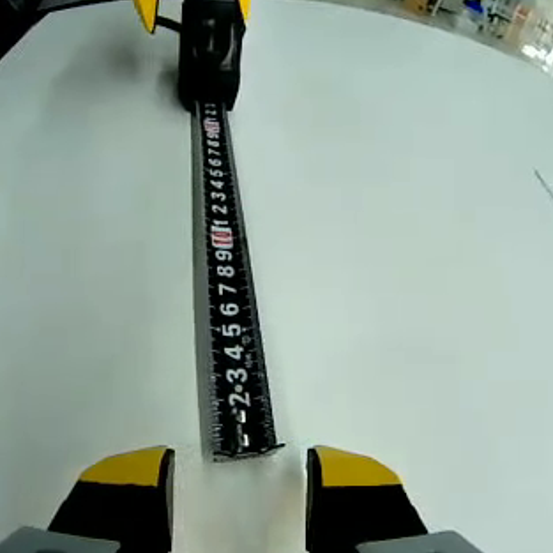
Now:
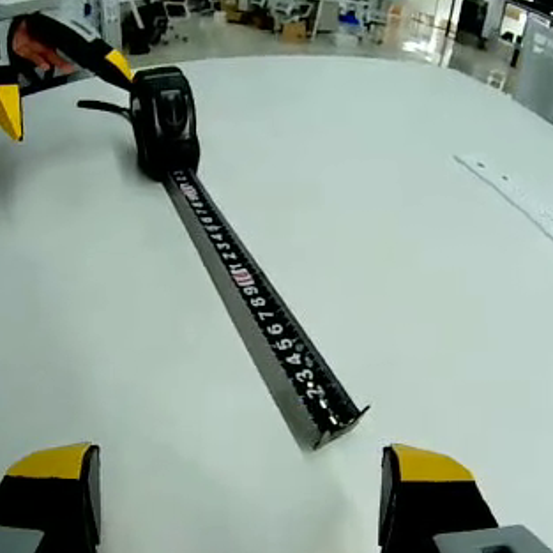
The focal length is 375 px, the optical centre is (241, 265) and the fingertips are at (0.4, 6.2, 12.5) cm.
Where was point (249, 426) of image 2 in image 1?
[159, 409]
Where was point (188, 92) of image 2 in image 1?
[237, 23]
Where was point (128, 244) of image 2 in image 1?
[129, 172]
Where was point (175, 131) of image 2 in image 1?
[214, 60]
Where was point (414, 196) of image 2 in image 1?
[471, 201]
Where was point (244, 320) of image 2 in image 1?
[201, 289]
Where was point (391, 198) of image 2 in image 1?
[443, 195]
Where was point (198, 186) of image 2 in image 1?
[224, 124]
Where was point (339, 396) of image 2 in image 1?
[263, 415]
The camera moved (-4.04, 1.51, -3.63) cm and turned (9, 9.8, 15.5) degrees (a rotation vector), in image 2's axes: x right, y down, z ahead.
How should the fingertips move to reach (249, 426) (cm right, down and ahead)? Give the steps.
In image 1: (159, 409)
Lens distortion: large, but it has little effect on this depth
Without the rotation = (159, 409) rotated by (-9, -9.8, -15.5) degrees = (136, 519)
Shift in x = 136 − 249 = -113 px
Pixels from centre = 136 − 241 = -105 px
Depth = (focal length × move right − pixels from centre × move ahead) / shift = (375 × (-4.04) − (-105) × (-3.63)) / (-113) = (-1515 − 381.15) / (-113) = -1896.15 / (-113) = 16.8 cm
Right of the camera ≈ 0.4 cm
Down from the camera ≈ 7.7 cm
Offset = (right, down, depth) − fingertips = (0.4, 7.7, 16.8) − (0.4, 6.2, 12.5) = (0.0, 1.5, 4.3) cm
Between the fingers? no
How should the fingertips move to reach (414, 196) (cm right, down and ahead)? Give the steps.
In image 1: (471, 201)
Lens distortion: too large to triangulate
Depth ≈ 30.6 cm
Right of the camera ≈ 15.5 cm
Down from the camera ≈ -6.1 cm
Offset = (right, down, depth) − fingertips = (15.5, -6.1, 30.6) − (0.4, 6.2, 12.5) = (15.1, -12.3, 18.1) cm
Between the fingers? no
